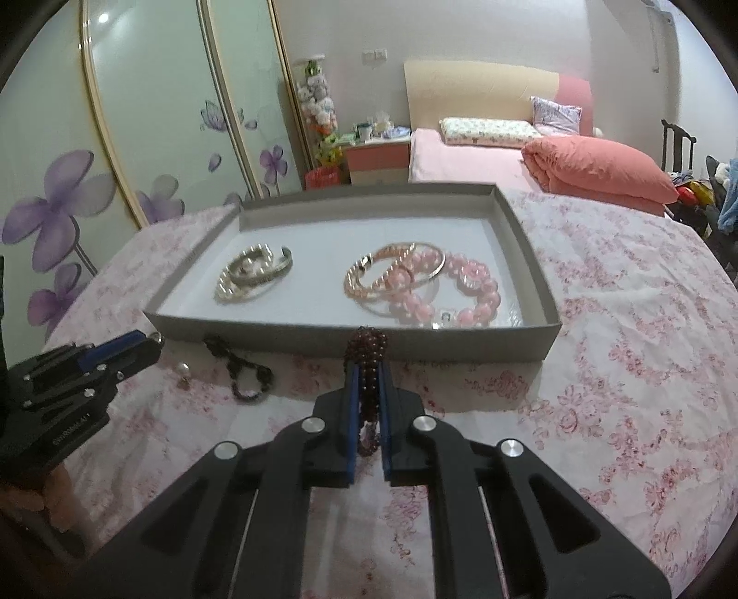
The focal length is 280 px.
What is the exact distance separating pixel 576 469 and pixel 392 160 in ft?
6.392

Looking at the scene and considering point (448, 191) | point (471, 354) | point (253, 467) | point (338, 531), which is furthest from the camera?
point (448, 191)

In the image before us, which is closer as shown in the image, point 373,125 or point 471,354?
point 471,354

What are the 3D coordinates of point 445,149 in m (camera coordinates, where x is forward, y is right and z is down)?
(1.398, 0.441, -0.852)

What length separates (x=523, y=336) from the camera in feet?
0.452

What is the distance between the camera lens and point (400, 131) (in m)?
1.730

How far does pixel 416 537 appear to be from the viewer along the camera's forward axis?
3.82 inches

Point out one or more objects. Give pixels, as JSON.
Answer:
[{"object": "large-bead pink bracelet", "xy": [466, 295]}]

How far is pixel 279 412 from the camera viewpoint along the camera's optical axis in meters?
0.158

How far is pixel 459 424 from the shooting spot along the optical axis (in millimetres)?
137

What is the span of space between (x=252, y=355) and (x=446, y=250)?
0.184 m

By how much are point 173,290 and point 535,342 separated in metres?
0.311

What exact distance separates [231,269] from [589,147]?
4.254ft

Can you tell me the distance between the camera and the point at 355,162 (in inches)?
71.32

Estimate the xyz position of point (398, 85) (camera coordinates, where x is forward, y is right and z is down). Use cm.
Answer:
(161.6, 22.2, -156.0)

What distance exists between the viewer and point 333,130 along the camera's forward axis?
1826mm

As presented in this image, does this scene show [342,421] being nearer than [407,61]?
Yes

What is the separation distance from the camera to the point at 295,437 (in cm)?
7.2
